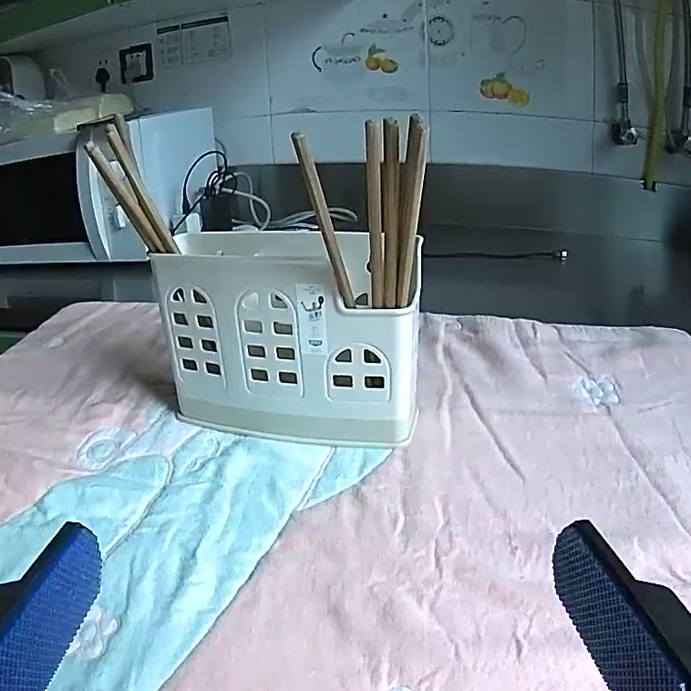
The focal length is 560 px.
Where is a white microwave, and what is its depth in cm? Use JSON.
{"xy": [43, 208], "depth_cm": 91.4}
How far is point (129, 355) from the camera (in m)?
0.569
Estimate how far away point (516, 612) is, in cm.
26.8
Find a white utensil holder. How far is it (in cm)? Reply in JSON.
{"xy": [271, 355], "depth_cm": 39.8}
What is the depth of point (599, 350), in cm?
52.4
